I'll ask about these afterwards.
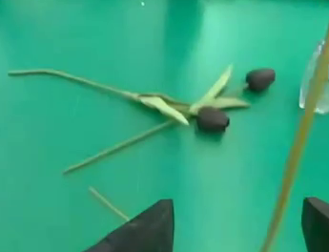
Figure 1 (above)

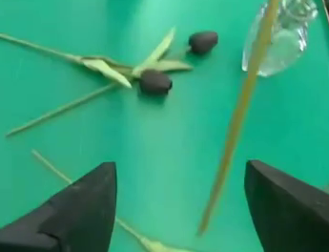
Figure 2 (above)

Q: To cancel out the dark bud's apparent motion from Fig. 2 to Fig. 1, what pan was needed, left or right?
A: right
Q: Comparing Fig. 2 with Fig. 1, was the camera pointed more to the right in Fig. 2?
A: yes
